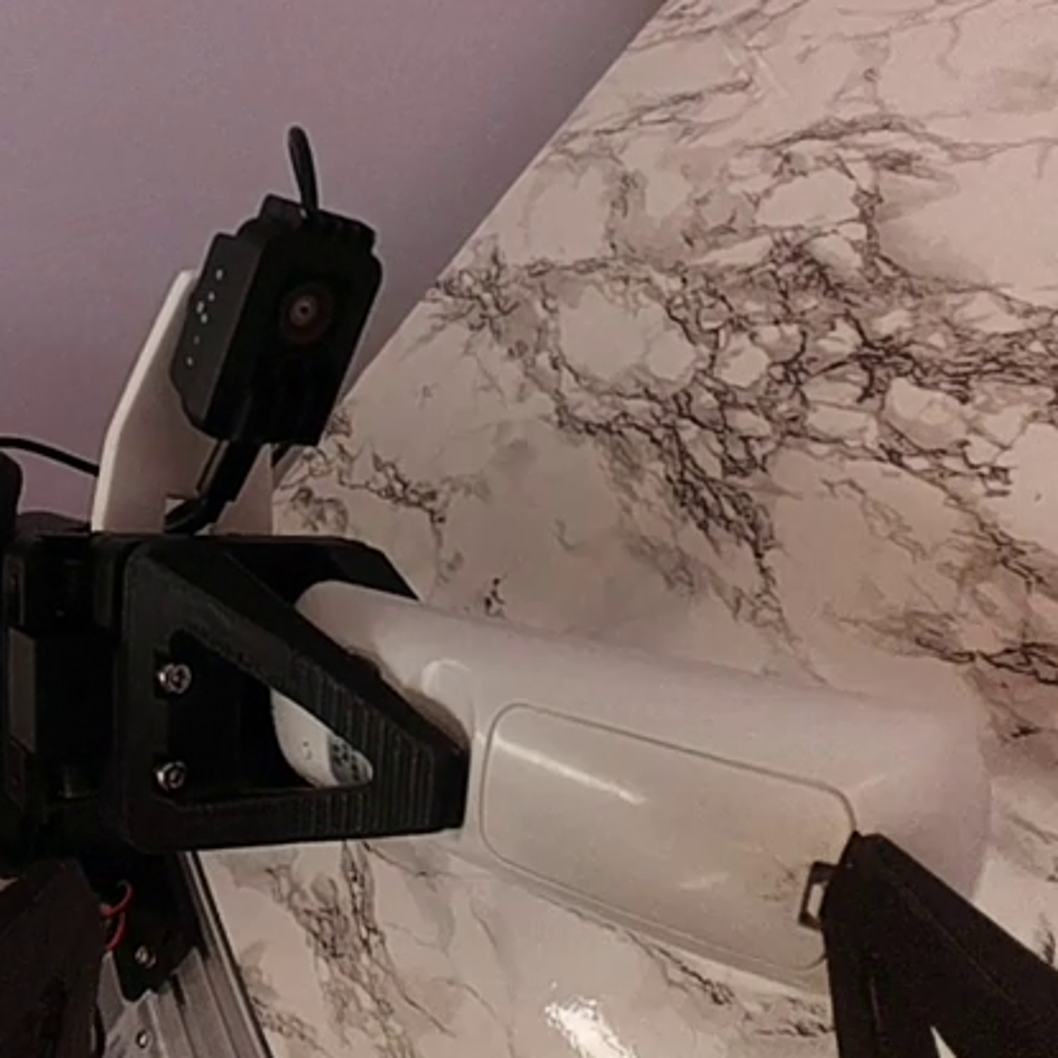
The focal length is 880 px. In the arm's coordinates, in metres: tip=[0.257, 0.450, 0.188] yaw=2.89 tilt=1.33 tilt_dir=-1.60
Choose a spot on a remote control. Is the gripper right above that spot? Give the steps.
Remote control: pixel (674, 781)
Spot straight below the gripper: (645, 954)
Error right in the picture: about 0.016 m
Error up in the picture: about 0.020 m
Picture right, in the arm's axes = (cos(yaw), sin(yaw)) = (cos(2.89), sin(2.89)) = (-0.969, 0.249)
Picture up, in the arm's axes = (-sin(yaw), cos(yaw)) = (-0.249, -0.969)
Move = error right * picture right + error up * picture up = 0.016 * (-0.969, 0.249) + 0.020 * (-0.249, -0.969) = (-0.020, -0.015) m
Goal = tip + move = (0.257, 0.450) + (-0.020, -0.015) = (0.237, 0.435) m
Distance to move = sqrt((-0.020)^2 + (-0.015)^2) = 0.025 m
Lined up (within 0.02 m)? 0.025 >= 0.02, so no
